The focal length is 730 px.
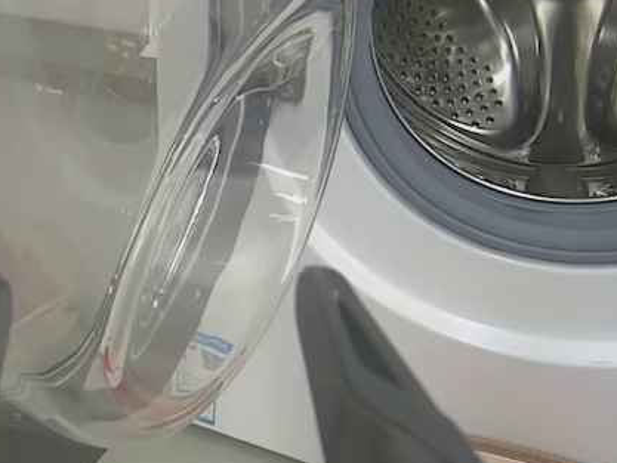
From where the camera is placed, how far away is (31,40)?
22.3 cm

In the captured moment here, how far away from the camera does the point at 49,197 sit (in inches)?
9.23

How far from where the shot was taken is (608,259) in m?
0.561

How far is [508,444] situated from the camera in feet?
2.077

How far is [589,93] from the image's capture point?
32.38 inches

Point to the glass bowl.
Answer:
(48, 86)

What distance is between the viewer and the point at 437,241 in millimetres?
588

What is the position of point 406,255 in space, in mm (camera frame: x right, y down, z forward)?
(73, 19, 598)

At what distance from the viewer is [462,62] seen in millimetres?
844

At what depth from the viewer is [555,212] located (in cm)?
58.0
